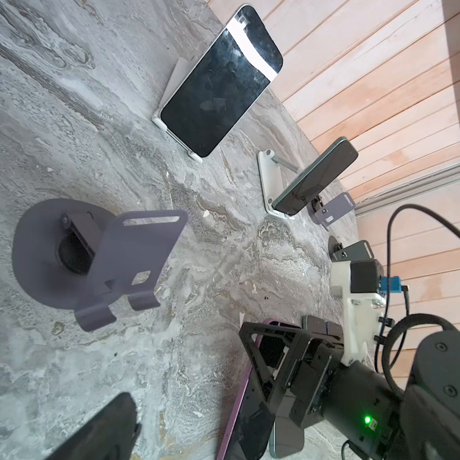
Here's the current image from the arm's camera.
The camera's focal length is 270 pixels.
<question>To get the grey-purple phone stand at (108, 247) straight ahead of the gripper, up or down in its camera view?</question>
<answer>Up</answer>
<question>Relative to the gripper, where exactly is the white stand at (269, 160): left/right, above/below, ahead/behind?</question>
<answer>Right 0.008 metres, up 0.003 metres and forward 0.445 metres</answer>
<question>Which way is the grey-purple phone stand at (108, 247) from the fingertips, left or right, and how far?</question>
<answer>Left 0.091 metres</answer>
